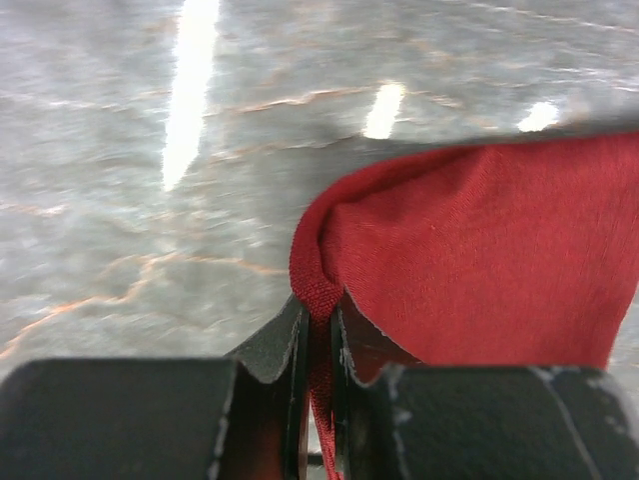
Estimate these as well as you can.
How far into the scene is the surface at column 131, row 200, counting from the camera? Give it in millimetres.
193 millimetres
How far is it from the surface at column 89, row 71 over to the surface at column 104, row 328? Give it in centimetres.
15.2 centimetres
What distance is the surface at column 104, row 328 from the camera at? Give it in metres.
0.239 metres
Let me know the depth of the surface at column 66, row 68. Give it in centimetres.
15.9 centimetres
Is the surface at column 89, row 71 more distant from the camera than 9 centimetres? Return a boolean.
true
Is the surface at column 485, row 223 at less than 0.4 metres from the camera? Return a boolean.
true
